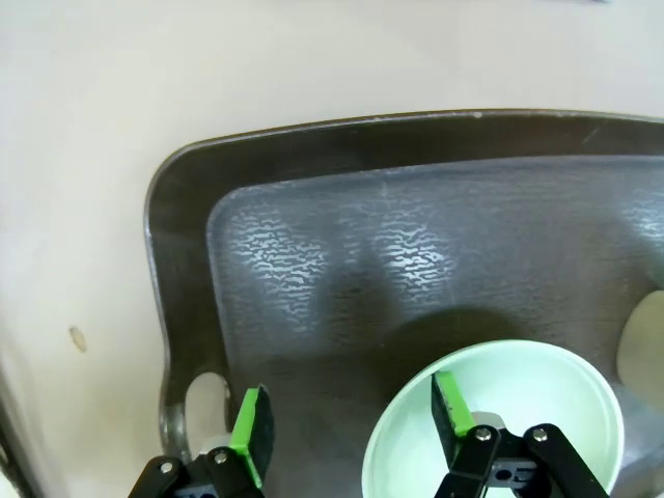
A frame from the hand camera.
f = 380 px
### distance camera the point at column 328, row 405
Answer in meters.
roughly 0.174 meters

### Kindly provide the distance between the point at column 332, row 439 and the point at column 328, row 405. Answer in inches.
roughly 0.8 inches

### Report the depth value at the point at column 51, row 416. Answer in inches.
roughly 6.4 inches

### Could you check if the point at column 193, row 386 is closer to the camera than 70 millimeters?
no

